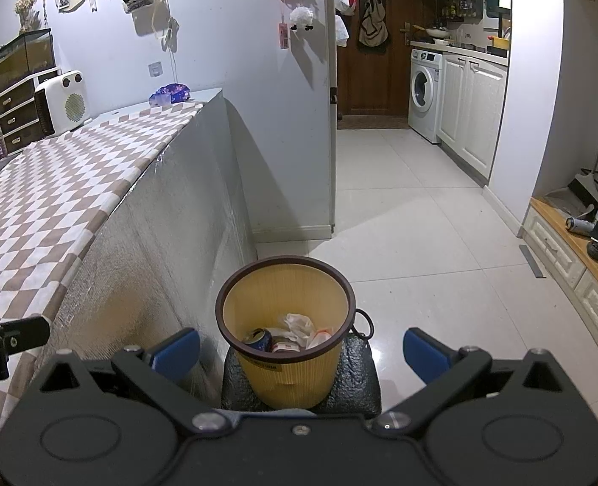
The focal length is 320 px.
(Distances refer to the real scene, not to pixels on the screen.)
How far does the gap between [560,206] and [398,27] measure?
2.41 metres

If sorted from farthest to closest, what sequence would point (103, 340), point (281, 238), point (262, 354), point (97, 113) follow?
point (281, 238)
point (97, 113)
point (262, 354)
point (103, 340)

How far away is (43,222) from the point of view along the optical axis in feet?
1.15

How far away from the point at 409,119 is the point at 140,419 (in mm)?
3279

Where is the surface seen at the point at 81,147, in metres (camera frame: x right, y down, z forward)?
(-0.566, -0.253, 0.652)

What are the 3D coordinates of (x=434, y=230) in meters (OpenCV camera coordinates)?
(0.694, -0.067, 1.514)

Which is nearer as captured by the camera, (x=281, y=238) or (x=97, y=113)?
(x=97, y=113)

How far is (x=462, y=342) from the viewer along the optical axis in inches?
38.82

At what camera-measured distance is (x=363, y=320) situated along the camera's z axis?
1.12 meters

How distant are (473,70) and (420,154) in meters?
0.83

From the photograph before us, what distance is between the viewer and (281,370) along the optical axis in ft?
1.62

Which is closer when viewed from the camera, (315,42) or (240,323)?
(240,323)

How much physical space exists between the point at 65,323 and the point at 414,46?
3.30 meters

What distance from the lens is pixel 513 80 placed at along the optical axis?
1.25 meters

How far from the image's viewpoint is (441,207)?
1.69 m

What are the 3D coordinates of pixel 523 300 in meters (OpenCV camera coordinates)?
(0.966, 0.239, 1.095)

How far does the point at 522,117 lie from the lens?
126.1 centimetres

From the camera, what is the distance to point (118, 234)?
0.36m

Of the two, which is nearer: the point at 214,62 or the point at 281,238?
the point at 214,62

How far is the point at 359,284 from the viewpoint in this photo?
1.25 metres

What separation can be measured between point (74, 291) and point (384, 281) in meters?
1.16

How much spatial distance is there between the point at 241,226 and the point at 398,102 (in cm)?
263.1

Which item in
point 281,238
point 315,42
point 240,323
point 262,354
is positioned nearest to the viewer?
point 262,354
